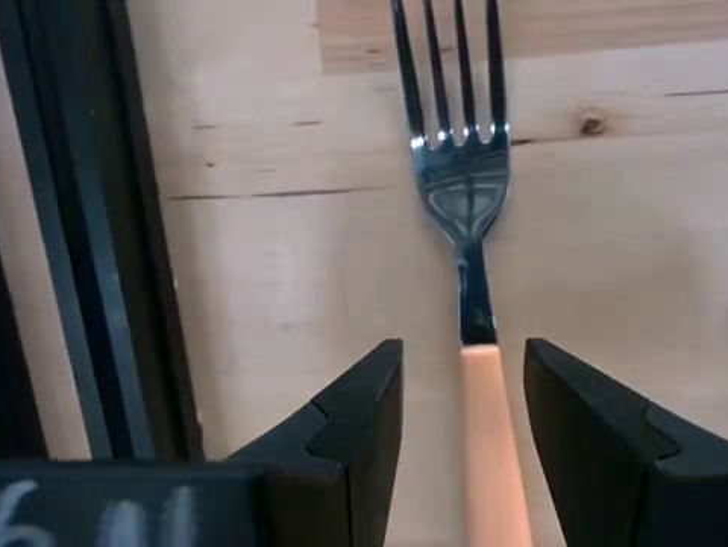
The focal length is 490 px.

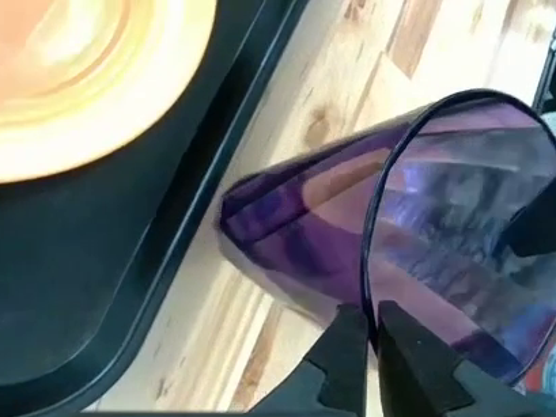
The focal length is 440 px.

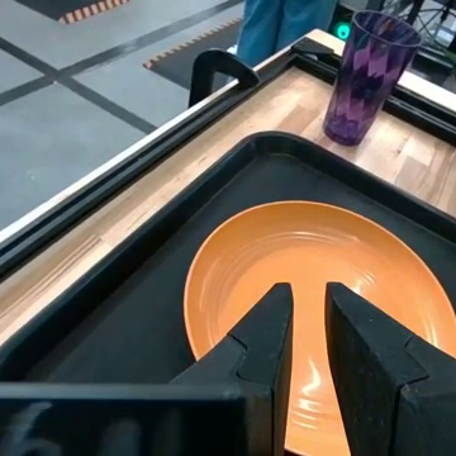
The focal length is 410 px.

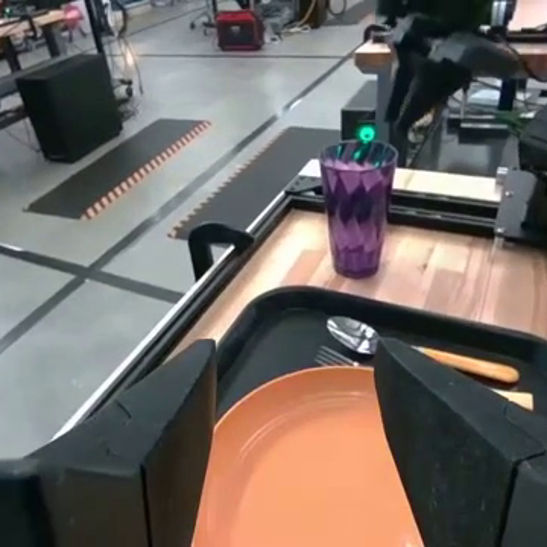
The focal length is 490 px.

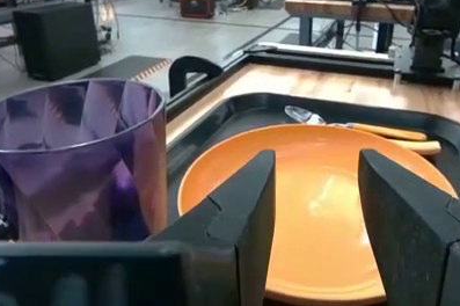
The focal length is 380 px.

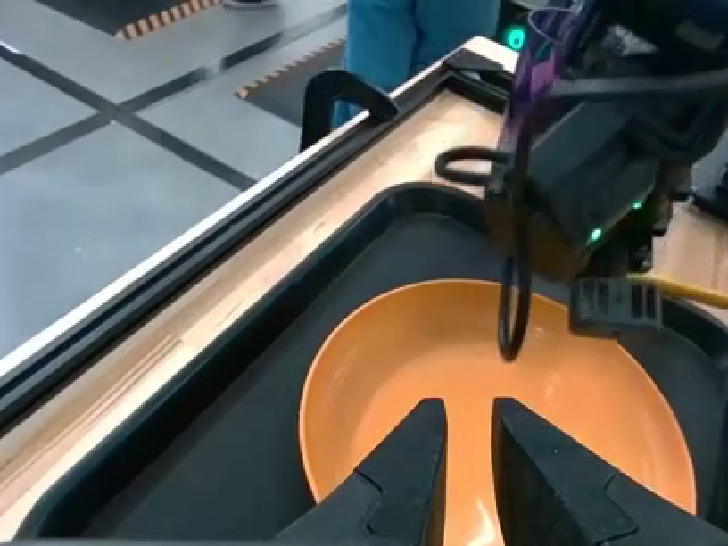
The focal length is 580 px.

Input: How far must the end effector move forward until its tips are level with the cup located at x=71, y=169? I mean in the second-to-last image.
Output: 4.3 centimeters
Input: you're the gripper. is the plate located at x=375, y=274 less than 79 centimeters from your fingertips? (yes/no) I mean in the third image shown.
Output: Yes
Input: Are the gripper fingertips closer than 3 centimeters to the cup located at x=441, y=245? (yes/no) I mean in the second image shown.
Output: No
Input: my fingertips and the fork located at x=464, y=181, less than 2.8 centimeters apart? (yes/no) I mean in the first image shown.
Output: No
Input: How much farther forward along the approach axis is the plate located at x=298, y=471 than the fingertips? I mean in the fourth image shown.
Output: 24.3 centimeters
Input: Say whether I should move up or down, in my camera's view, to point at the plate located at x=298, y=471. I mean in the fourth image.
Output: Down
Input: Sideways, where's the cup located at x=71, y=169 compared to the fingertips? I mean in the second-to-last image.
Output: 10.2 centimeters left
